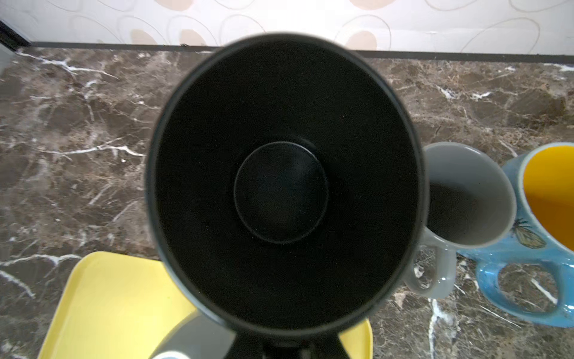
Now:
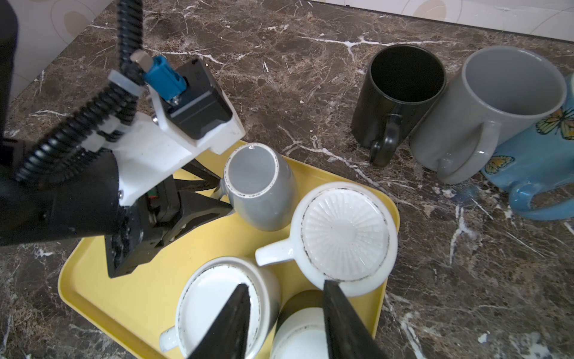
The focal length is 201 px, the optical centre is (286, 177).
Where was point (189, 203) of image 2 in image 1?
moved
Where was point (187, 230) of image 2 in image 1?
out of view
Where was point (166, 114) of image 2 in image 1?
moved
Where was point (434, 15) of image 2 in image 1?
[365, 45]
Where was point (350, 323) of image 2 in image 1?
on the gripper
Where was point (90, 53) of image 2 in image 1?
out of view
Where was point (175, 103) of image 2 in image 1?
moved
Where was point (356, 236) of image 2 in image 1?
out of view
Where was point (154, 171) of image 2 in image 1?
out of view
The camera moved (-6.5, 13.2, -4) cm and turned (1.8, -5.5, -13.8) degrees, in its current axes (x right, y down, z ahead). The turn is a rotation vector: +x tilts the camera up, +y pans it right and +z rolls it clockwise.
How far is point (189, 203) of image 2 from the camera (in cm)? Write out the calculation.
In image 1: it moved, so can't triangulate
Estimated depth ≈ 16.2 cm
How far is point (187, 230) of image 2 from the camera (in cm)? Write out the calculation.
In image 1: out of view, so can't triangulate
Estimated depth ≈ 19.8 cm
